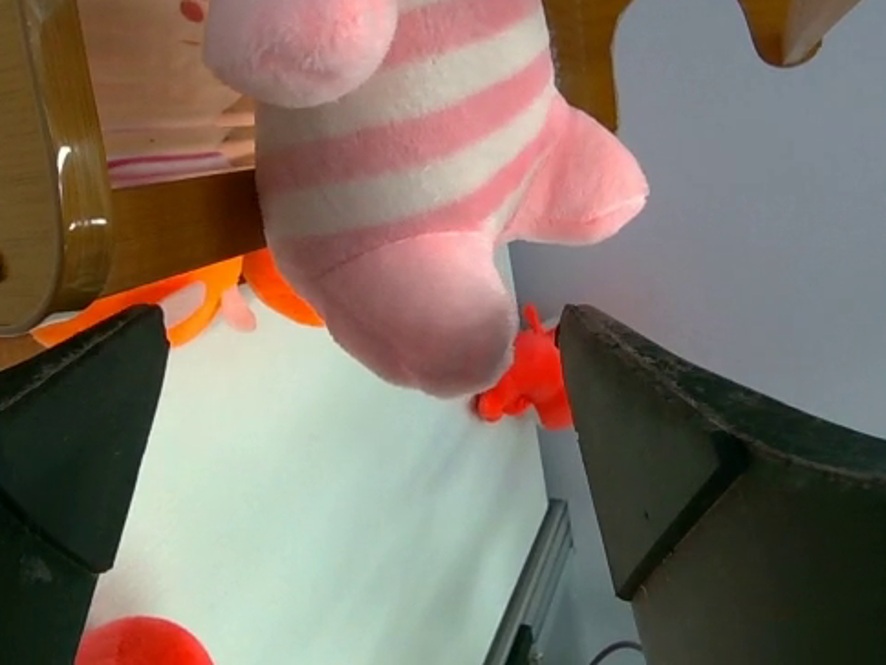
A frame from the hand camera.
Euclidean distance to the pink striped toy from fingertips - 62 mm
